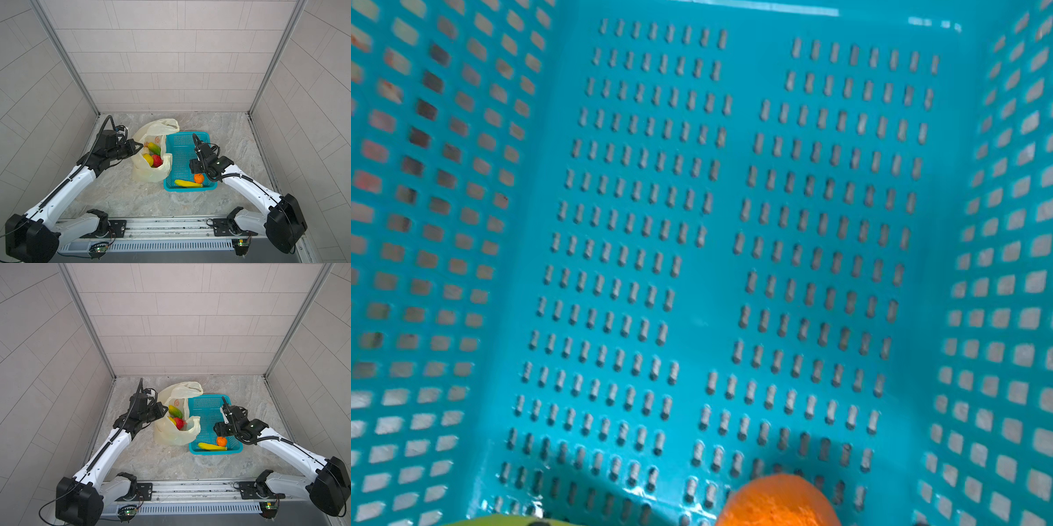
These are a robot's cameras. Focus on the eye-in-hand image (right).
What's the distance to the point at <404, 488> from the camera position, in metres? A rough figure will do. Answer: 0.20
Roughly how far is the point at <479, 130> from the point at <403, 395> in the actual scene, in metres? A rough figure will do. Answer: 0.11
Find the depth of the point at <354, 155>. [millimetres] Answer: 168
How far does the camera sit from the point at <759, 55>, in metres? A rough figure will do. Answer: 0.22
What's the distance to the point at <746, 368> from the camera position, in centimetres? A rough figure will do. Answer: 20
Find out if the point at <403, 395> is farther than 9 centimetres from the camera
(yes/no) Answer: Yes.
